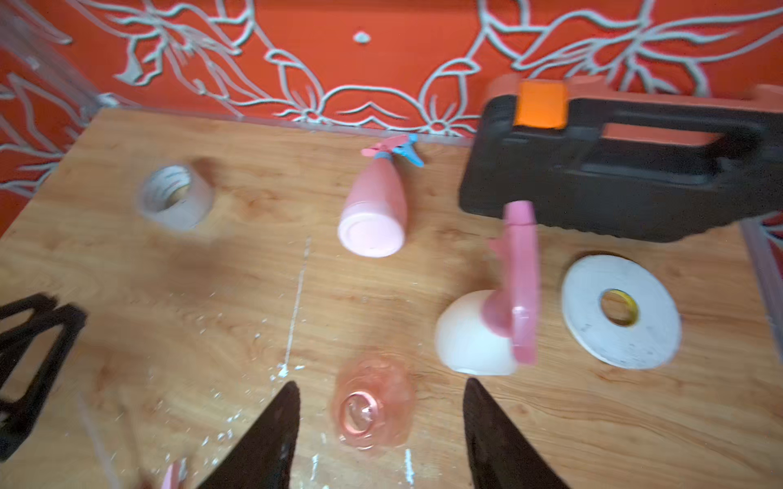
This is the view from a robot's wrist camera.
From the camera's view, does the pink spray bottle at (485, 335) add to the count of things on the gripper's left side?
no

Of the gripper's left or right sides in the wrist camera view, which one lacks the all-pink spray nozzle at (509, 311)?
left

